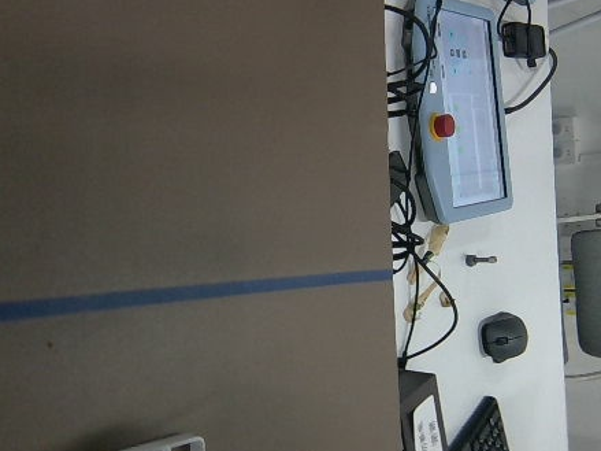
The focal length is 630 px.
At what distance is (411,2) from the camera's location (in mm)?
833

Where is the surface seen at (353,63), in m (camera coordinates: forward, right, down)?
(0.570, 0.048, -0.145)

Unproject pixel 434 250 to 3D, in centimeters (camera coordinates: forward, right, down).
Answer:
(84.6, 17.7, 3.3)

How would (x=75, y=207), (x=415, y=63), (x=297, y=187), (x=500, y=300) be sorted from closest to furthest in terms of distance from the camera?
(x=75, y=207) → (x=297, y=187) → (x=415, y=63) → (x=500, y=300)

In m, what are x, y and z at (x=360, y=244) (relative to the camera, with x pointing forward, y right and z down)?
(0.570, 0.054, 0.017)

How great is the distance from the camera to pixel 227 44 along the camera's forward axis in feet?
1.504

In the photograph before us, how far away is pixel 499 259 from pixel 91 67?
2.590 ft

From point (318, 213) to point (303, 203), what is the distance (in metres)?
0.020

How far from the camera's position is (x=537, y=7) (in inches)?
45.40

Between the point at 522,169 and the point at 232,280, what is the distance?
30.56 inches

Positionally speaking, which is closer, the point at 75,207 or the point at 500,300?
the point at 75,207

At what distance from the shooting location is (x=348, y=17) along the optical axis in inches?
22.30

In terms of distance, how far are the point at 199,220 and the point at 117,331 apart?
3.74 inches

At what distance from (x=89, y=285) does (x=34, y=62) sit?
131 millimetres

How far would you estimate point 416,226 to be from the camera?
32.90 inches

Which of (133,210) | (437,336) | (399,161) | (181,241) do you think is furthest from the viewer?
(437,336)

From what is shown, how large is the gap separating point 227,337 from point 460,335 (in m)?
0.547

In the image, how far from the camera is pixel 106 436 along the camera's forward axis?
1.229 ft

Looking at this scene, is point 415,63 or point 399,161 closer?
point 415,63

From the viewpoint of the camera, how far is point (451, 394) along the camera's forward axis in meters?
0.884

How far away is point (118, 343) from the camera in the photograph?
38.4cm

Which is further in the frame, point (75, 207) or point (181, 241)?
point (181, 241)

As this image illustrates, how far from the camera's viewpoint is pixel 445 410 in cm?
87.2
